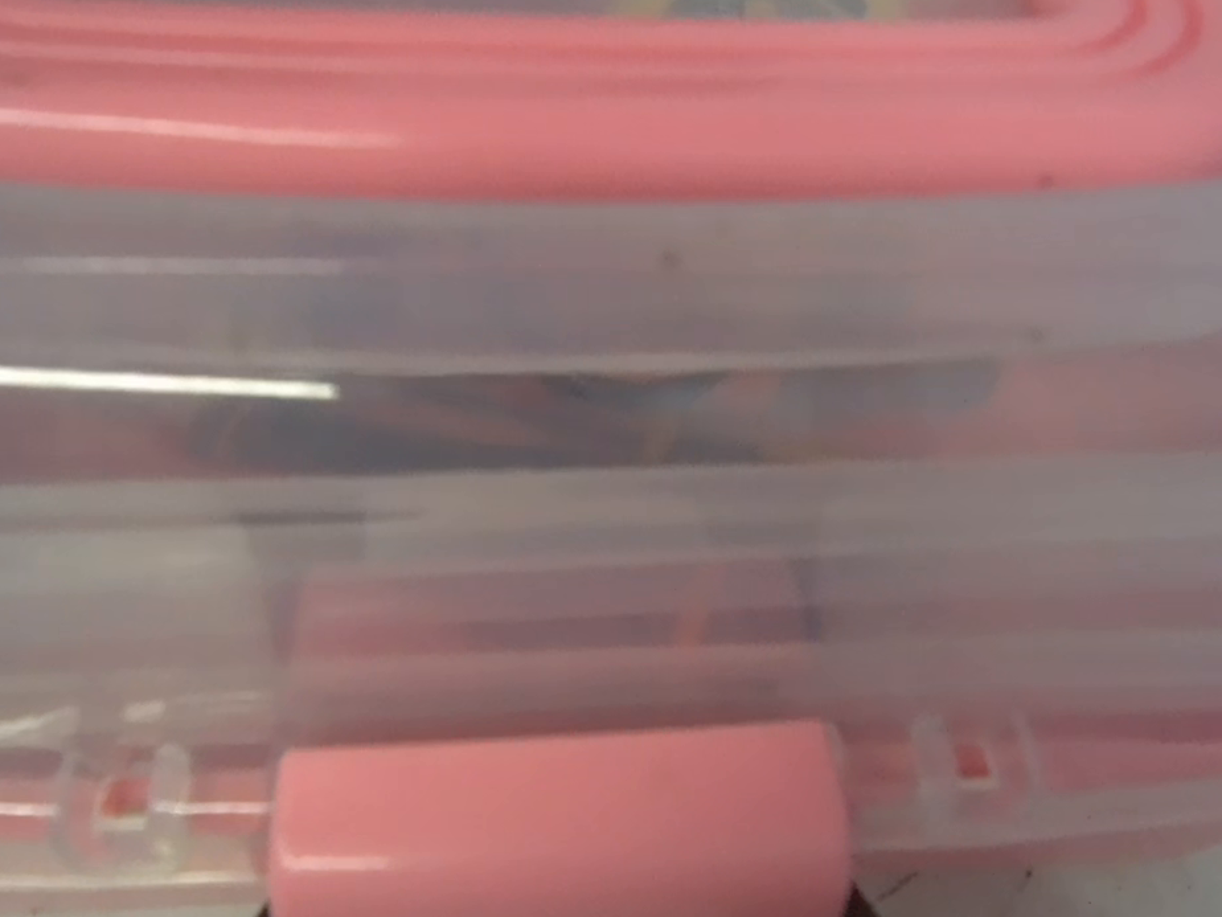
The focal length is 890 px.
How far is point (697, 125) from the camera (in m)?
0.062
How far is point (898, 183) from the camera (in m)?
0.065
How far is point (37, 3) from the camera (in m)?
0.064
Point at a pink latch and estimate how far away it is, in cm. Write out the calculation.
Location: (430, 840)
Endpoints: (270, 909), (850, 877)
Size in the image = sqrt((850 - 270)^2 + (909 - 877)^2) = 581 px
Actual size: about 4.4 cm
Distance = focal length * actual size / size in the image = 890 * 4.4 / 581 = 6.7 cm
